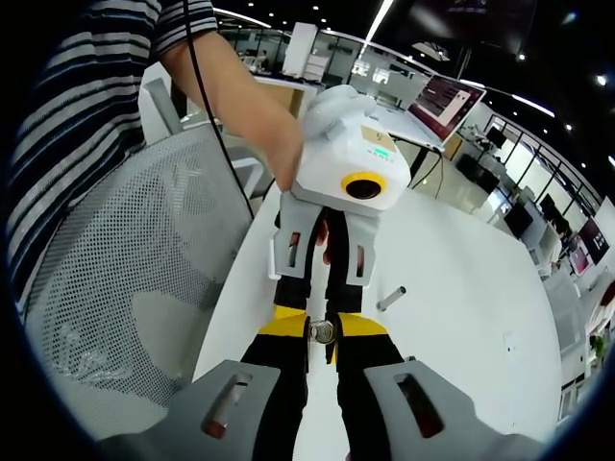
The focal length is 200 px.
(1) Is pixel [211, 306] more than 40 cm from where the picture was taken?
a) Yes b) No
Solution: b
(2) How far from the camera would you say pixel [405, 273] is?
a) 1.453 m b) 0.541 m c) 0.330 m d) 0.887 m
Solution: c
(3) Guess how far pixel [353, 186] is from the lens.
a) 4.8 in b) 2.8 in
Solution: a
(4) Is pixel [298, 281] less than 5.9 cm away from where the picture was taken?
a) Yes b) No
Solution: b
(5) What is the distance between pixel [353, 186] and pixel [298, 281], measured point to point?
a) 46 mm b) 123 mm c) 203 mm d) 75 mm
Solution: d
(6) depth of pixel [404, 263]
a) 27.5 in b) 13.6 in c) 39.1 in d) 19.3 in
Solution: b
